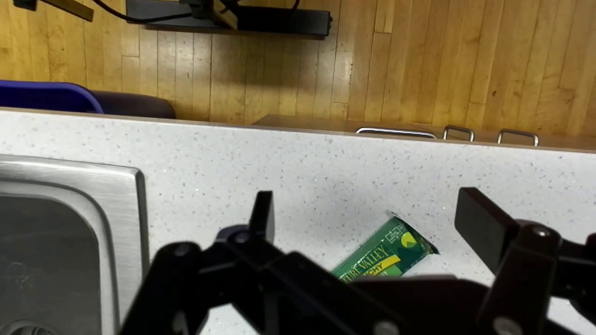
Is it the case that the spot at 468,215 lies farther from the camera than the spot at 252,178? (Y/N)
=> N
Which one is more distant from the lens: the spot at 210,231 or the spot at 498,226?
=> the spot at 210,231
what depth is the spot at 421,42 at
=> 113.1 cm
